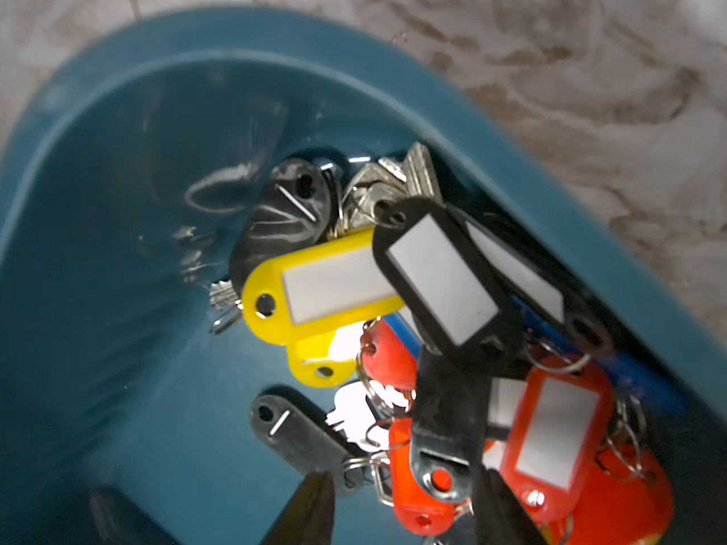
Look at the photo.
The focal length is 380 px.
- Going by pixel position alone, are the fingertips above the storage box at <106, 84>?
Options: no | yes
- no
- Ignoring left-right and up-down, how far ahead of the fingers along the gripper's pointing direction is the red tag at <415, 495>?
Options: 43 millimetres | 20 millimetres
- 20 millimetres
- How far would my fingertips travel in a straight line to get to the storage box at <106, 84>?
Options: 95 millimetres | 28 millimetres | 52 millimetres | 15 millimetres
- 95 millimetres
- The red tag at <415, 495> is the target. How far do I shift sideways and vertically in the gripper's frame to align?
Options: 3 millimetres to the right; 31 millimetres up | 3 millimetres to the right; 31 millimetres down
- 3 millimetres to the right; 31 millimetres down
